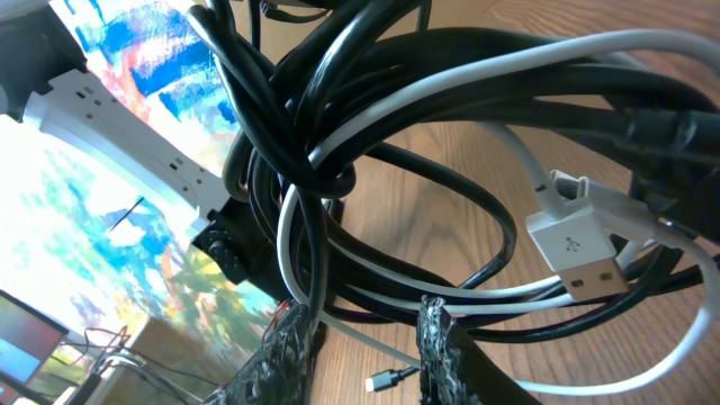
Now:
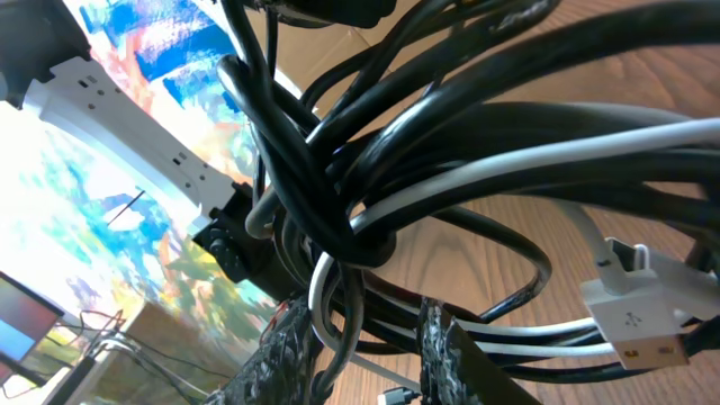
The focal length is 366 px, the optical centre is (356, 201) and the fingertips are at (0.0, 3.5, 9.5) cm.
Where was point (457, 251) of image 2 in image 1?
[449, 239]
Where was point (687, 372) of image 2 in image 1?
[633, 320]
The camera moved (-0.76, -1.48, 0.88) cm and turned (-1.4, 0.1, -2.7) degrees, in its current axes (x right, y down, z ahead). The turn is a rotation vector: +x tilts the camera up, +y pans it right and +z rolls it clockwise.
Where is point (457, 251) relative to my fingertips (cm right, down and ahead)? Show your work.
Match in image 1: (449, 239)
Lens distortion: small
Without the rotation = (449, 239) rotated by (1.4, -0.1, 2.7) degrees = (446, 234)
Parallax in y = 234 - 251 = -17 px
Pixels from centre = 234 - 201 = 33 px
Depth = (focal length * move down - pixels from centre * move ahead) / parallax = (366 * (-1.48) - 33 * 0.88) / (-17) = (-541.68 - 29.04) / (-17) = -570.72 / (-17) = 33.6 cm
Right of the camera = (x - centre x) * depth / focal length = (457 - 356) * 33.6 / 366 = 9.3 cm
Down from the camera = (y - centre y) * depth / focal length = (251 - 201) * 33.6 / 366 = 4.6 cm
Offset = (right, down, depth) - fingertips = (9.3, 4.6, 33.6) - (0.0, 3.5, 9.5) = (9.3, 1.1, 24.1) cm
Would the fingertips close on that exact spot? no
